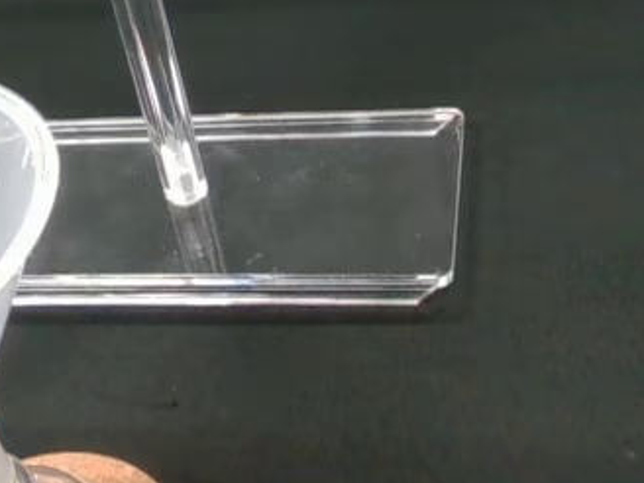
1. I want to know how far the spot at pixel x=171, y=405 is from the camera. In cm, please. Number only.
37.4
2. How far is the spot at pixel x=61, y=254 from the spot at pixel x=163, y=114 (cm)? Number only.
6.5
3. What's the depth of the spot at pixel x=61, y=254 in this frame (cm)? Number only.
43.3
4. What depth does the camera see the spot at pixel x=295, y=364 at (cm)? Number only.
38.1
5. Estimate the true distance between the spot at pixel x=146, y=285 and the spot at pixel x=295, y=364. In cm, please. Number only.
6.6
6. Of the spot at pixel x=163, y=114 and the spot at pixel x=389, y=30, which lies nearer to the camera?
spot at pixel x=163, y=114
